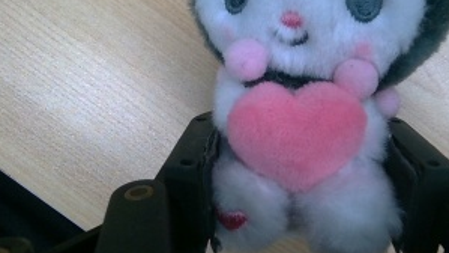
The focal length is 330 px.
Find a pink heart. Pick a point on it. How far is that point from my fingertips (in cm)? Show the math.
Where the fingertips would meet: pixel (294, 143), depth ≈ 11.2 cm
Pink heart: pixel (304, 106), depth ≈ 6.2 cm
Forward = object depth − fingertip depth = 6.2 − 11.2 = -5.0 cm
Right of the fingertips ≈ -0.2 cm
Down from the fingertips ≈ -1.0 cm
Total distance = √(forward² + right² + down²) = √((-5.0)² + (-0.2)² + (-1.0)²) = 5.1 cm
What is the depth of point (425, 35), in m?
0.064
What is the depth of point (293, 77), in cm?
6.6
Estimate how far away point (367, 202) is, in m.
0.067
